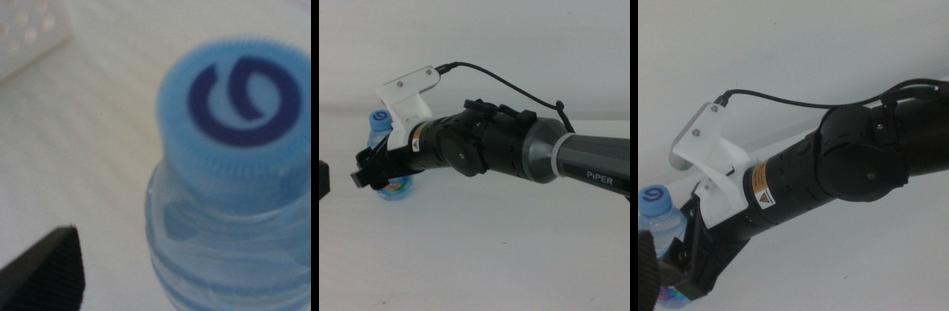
Operator: nearer the camera? the surface at [208, 34] or the surface at [20, 235]
Robot: surface at [20, 235]
Operator: the bottle near [245, 129] further than 10cm from cam
Reply YES or NO.
Robot: YES
Operator: What's the camera depth reading for the surface at [280, 161] in cm? A rough figure will do.
Robot: 22
Operator: What's the depth of the surface at [49, 75] in this frame in cm? A rough figure will do.
Robot: 27
Operator: Which is farther out, the surface at [81, 23] or the surface at [269, 117]?
Robot: surface at [81, 23]
Operator: Estimate the camera's range to the surface at [92, 179]. Answer in cm. A rough figure will do.
Robot: 23
Operator: For the log: distance between the surface at [20, 235] and the surface at [269, 117] in cm? A rough figure will do.
Robot: 16
